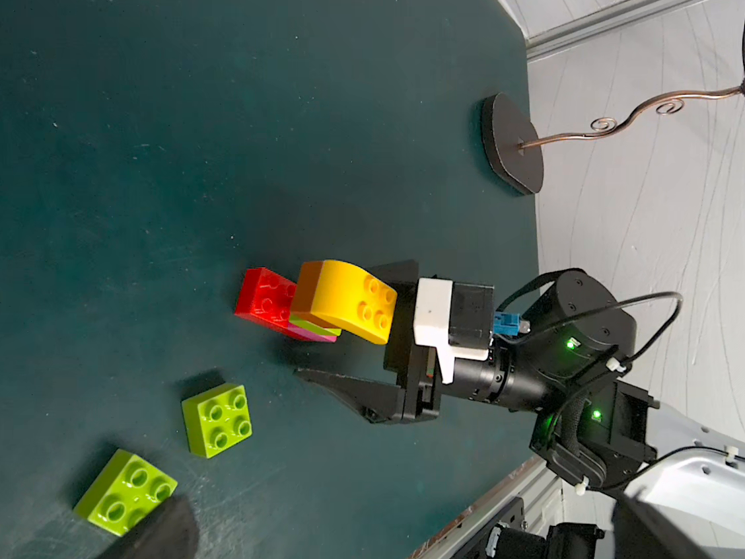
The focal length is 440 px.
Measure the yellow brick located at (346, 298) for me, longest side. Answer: approximately 6.0 cm
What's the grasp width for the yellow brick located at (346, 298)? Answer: approximately 3.4 cm
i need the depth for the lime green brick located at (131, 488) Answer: approximately 22.6 cm
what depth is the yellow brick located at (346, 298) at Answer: approximately 25.6 cm
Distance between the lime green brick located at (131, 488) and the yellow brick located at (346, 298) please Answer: approximately 14.2 cm
